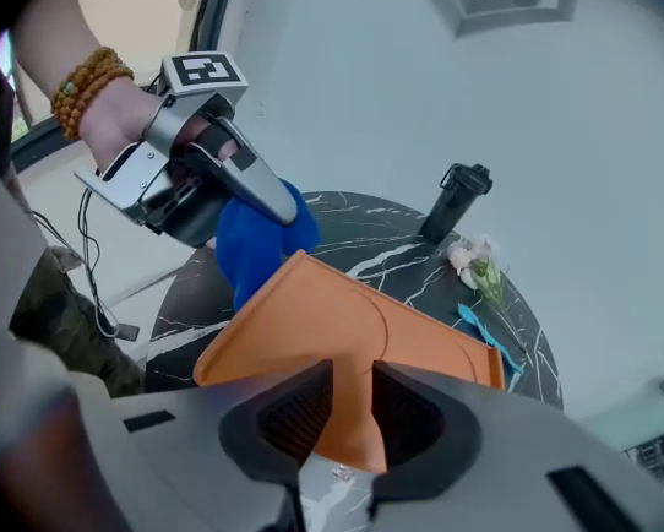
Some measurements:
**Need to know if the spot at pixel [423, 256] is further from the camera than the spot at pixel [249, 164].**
Yes.

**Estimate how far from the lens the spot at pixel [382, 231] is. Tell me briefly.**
The distance between the lens and the spot at pixel [382, 231] is 40.4cm.

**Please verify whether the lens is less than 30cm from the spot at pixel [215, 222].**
Yes.

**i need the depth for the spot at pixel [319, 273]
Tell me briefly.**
In this image, the depth of the spot at pixel [319, 273] is roughly 17.5cm.

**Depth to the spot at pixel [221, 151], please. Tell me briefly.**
Seen from the camera, the spot at pixel [221, 151] lies at a depth of 11.9cm.

